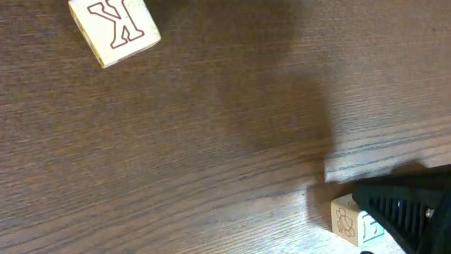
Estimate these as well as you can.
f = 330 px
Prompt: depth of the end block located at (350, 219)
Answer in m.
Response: About 0.245 m.

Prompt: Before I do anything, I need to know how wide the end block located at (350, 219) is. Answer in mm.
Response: About 39 mm.

